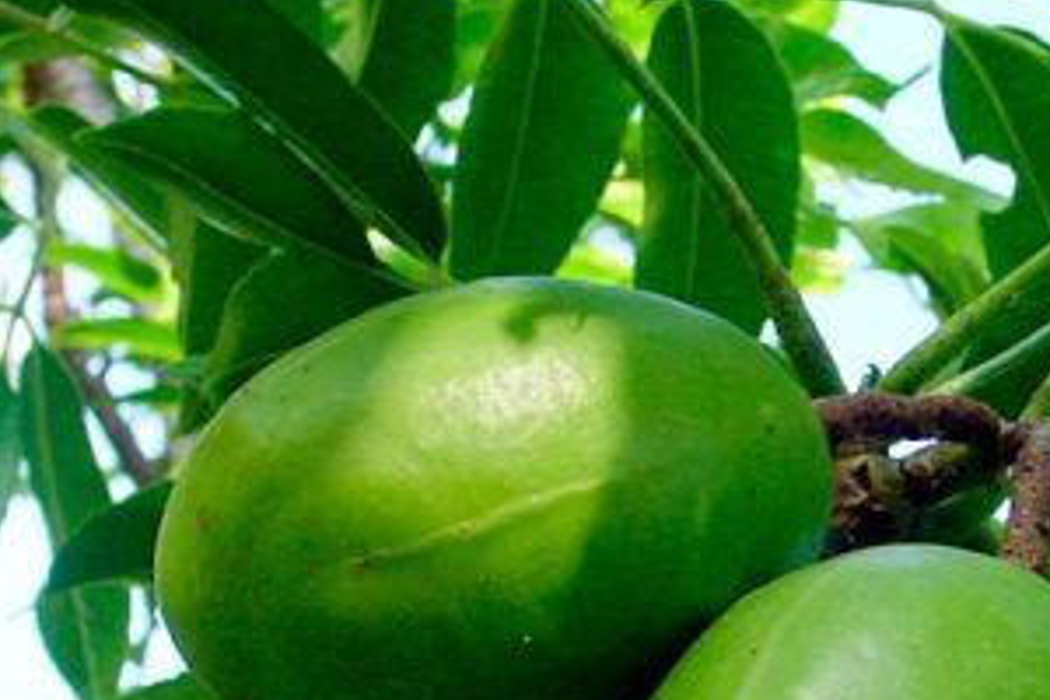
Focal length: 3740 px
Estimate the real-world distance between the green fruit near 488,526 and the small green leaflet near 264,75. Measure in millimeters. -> distance from the green fruit near 488,526 to the small green leaflet near 264,75 is roughly 75 mm
